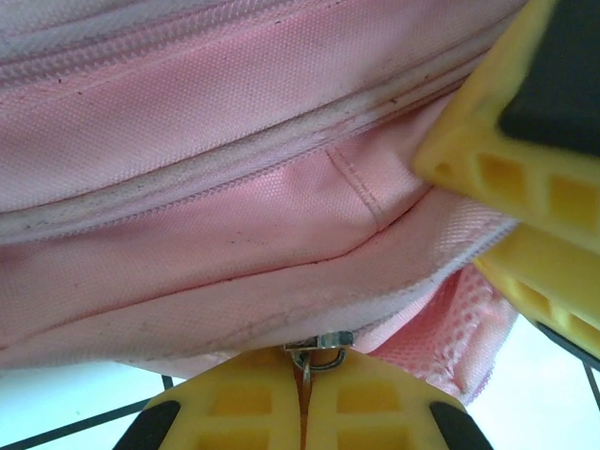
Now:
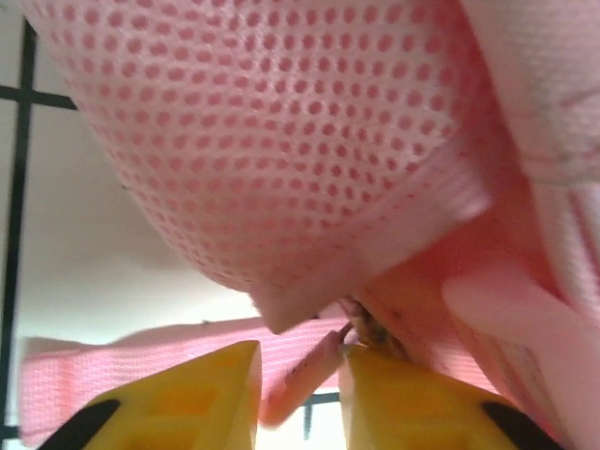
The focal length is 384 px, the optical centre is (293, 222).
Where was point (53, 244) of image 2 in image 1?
out of view
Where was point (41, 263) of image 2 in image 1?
out of view
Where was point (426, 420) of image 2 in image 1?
on the gripper
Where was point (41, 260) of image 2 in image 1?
out of view
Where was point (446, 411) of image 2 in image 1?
on the gripper
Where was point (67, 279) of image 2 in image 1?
out of view
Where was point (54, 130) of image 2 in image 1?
out of view
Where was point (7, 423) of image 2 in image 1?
out of view
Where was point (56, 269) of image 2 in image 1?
out of view
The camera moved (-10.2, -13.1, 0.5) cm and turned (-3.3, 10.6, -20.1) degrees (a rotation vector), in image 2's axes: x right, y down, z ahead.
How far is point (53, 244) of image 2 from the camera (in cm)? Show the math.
Same point in image 1: out of view, so can't triangulate
Depth by eye ~ 11.6 cm
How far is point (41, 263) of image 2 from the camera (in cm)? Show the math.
Same point in image 1: out of view, so can't triangulate
Depth by eye ~ 11.5 cm
